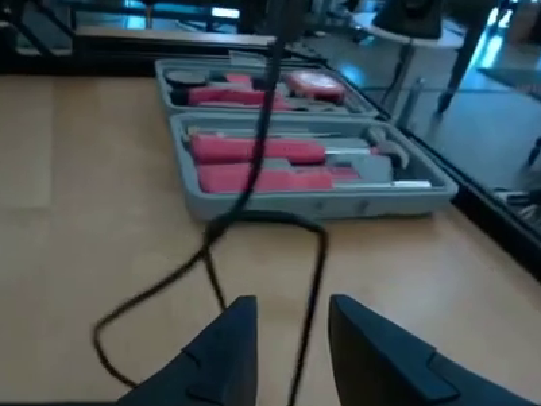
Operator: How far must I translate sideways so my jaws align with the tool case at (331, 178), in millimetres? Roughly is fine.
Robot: 45 right
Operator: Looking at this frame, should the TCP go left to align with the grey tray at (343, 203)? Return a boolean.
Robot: false
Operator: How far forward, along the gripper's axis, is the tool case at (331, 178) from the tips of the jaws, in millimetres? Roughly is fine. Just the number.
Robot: 208
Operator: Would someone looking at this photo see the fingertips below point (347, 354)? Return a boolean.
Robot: false
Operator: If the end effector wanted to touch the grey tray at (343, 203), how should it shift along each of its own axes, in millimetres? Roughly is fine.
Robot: 52 right; 27 down; 194 forward
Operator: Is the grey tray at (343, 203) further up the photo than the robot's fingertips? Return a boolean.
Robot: true
